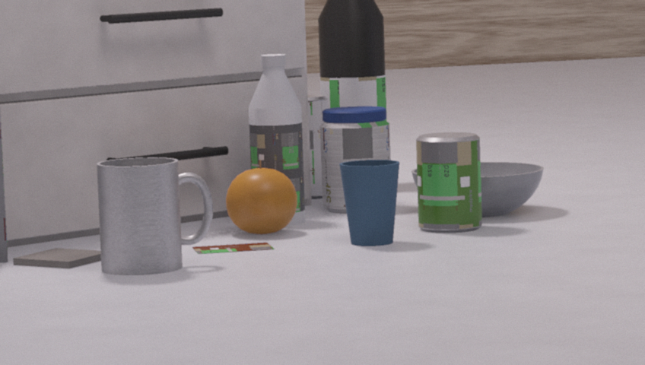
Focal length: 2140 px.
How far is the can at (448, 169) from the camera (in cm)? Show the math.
Physical size ~ 11.6 cm
Edges: (447, 132), (450, 232)
Apparent size = sqrt((450 - 447)**2 + (232 - 132)**2) = 100 px
Depth = focal length * physical size / apparent size = 2140 * 11.6 / 100 = 248.2 cm
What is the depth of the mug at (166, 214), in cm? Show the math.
Physical size ~ 12.3 cm
Edges: (99, 218), (212, 213)
Apparent size = sqrt((212 - 99)**2 + (218 - 213)**2) = 113 px
Depth = focal length * physical size / apparent size = 2140 * 12.3 / 113 = 232.9 cm
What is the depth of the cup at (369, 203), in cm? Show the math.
Physical size ~ 5.6 cm
Edges: (345, 203), (395, 203)
Apparent size = 395 - 345 = 50 px
Depth = focal length * physical size / apparent size = 2140 * 5.6 / 50 = 239.7 cm
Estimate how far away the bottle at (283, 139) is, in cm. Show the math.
Physical size ~ 6.3 cm
Edges: (249, 141), (302, 139)
Apparent size = sqrt((302 - 249)**2 + (141 - 139)**2) = 53 px
Depth = focal length * physical size / apparent size = 2140 * 6.3 / 53 = 254.4 cm
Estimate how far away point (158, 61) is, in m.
2.567
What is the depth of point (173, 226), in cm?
224.7
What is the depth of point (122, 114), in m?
2.539
